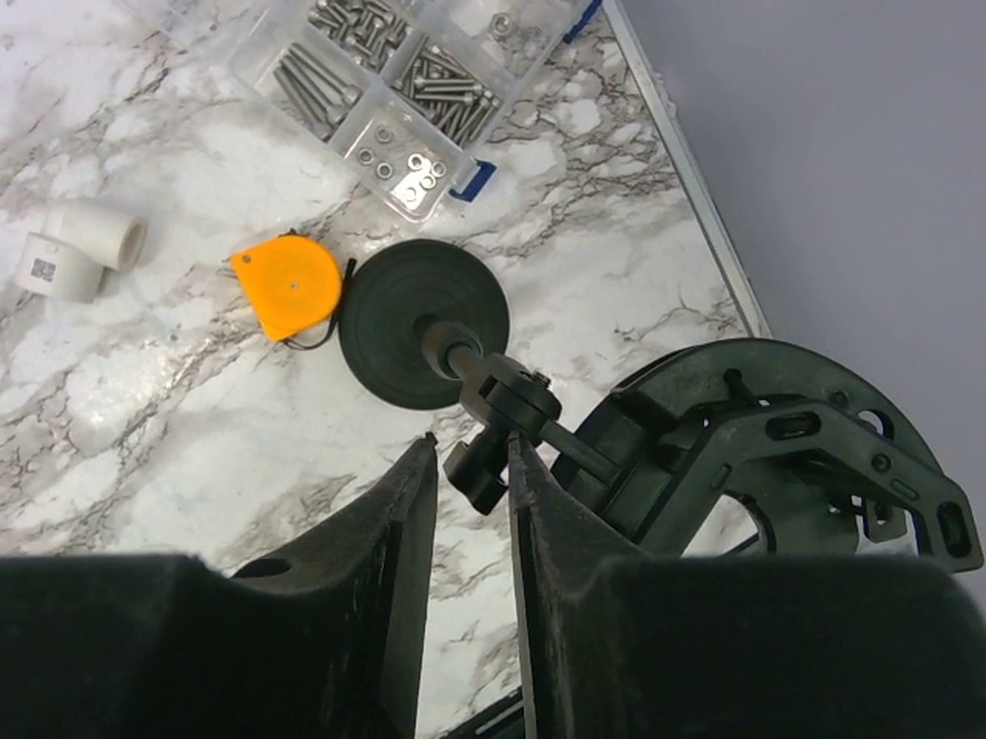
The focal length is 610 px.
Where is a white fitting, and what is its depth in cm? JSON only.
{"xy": [85, 248], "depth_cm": 32.4}
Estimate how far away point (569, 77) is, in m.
0.393
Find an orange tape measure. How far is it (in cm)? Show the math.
Location: (290, 287)
Edges: (271, 239), (314, 325)
Size in the image = √((314 - 271)² + (325 - 239)²) = 96 px
Physical size ≈ 5.6 cm
Depth = focal length · physical size / size in the image = 610 · 5.6 / 96 = 35.6 cm
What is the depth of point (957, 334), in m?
0.334
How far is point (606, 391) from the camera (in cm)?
43.0
